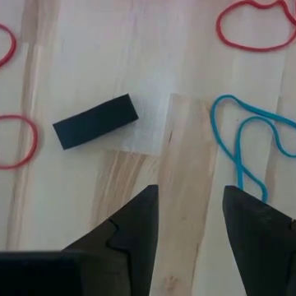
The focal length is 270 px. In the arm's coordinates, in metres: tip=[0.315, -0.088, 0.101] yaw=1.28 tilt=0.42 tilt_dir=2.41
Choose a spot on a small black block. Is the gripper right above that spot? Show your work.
Small black block: pixel (96, 120)
Spot straight below the gripper: (158, 179)
Gap right in the image ≈ -0.045 m
Gap up in the image ≈ 0.041 m
Image right, in the arm's axes = (cos(yaw), sin(yaw)) = (cos(1.28), sin(1.28)) = (0.287, 0.958)
Image up, in the arm's axes = (-sin(yaw), cos(yaw)) = (-0.958, 0.287)
Move = gap right * image right + gap up * image up = -0.045 * (0.287, 0.958) + 0.041 * (-0.958, 0.287) = (-0.052, -0.031) m
Goal = tip + move = (0.315, -0.088) + (-0.052, -0.031) = (0.263, -0.119) m
Distance to move = sqrt((-0.052)^2 + (-0.031)^2) = 0.061 m
Lined up (within 0.02 m)? 0.061 >= 0.02, so no
